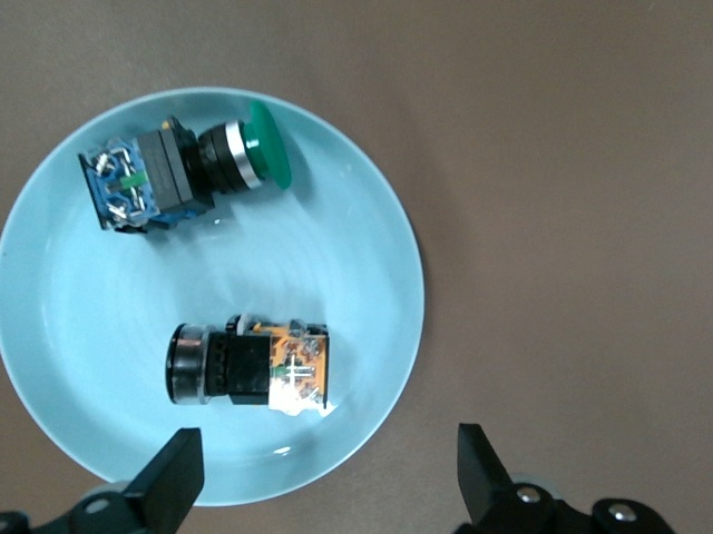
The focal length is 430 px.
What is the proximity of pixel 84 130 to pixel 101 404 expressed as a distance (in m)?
0.124

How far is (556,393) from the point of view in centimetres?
21.7

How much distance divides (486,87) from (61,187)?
0.200m

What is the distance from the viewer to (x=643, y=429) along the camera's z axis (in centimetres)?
22.0

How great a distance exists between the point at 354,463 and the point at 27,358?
0.514 feet

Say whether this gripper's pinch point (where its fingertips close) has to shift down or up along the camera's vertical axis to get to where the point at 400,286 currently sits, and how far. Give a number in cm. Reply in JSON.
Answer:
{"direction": "up", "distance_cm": 5.5}

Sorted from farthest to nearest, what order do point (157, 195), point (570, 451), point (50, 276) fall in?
point (570, 451) > point (50, 276) > point (157, 195)

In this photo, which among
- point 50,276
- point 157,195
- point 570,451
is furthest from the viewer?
point 570,451

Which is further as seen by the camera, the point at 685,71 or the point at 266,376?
the point at 685,71

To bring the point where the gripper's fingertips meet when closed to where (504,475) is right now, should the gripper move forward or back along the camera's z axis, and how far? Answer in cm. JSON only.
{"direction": "back", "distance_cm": 4.8}

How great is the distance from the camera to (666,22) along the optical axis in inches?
8.33

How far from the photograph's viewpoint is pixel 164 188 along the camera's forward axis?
0.172 m

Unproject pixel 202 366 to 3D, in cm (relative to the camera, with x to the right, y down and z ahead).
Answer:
(-6.5, 3.9, 17.7)

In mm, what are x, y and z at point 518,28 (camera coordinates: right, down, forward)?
(77, -118, 207)

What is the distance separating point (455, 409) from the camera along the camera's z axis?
21.4cm

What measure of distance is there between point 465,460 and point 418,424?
0.249ft

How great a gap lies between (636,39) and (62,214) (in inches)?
11.24

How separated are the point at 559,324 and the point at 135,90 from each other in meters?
0.233

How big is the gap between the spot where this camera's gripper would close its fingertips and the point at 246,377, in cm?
4.4

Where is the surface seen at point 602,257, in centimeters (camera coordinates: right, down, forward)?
(12.1, -0.7, 21.5)

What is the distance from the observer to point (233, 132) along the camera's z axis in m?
0.174

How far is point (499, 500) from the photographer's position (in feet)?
0.344

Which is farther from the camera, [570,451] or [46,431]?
[570,451]

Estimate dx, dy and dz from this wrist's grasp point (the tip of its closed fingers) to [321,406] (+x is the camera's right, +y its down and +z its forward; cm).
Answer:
(-0.6, -0.4, 2.1)

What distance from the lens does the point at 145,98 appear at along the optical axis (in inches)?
7.10

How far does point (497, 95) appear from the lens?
8.20 inches
